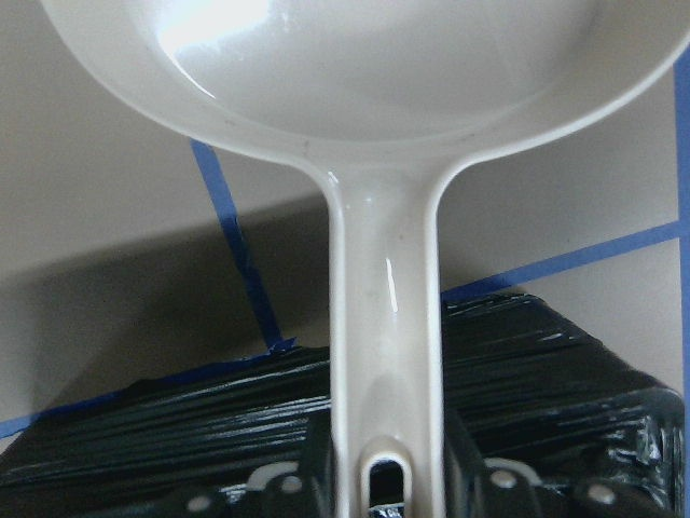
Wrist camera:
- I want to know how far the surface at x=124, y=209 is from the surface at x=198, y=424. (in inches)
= 4.3
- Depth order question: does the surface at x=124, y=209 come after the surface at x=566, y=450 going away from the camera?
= yep
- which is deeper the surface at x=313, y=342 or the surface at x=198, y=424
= surface at x=313, y=342
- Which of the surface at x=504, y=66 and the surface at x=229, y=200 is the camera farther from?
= surface at x=229, y=200
